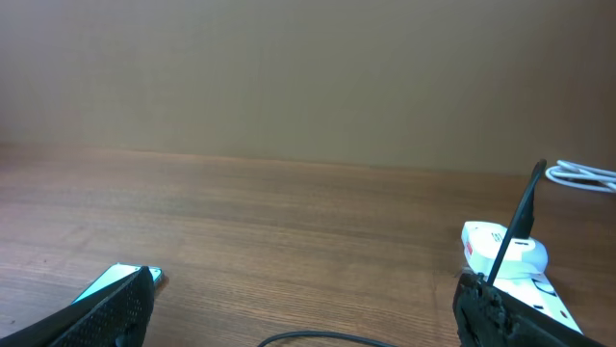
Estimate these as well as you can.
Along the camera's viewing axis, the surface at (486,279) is 12.4 inches out.
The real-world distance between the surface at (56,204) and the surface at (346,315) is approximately 19.6 inches.
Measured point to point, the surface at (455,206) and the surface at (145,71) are 25.1 inches apart.
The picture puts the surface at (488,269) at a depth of 12.2 inches.
